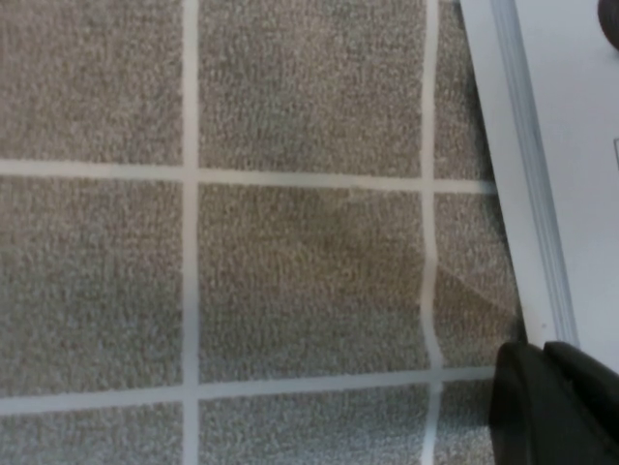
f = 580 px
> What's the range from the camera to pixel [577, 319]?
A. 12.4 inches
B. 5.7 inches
B. 5.7 inches
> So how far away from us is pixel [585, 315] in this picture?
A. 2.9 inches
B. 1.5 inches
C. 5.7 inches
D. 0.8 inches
C. 5.7 inches
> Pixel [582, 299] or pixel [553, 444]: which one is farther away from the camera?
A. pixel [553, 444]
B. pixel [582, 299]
B. pixel [582, 299]
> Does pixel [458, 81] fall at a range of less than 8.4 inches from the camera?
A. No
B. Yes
B. Yes
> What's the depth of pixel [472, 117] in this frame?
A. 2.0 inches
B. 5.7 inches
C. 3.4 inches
B. 5.7 inches
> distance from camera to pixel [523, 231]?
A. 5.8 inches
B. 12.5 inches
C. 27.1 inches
A. 5.8 inches
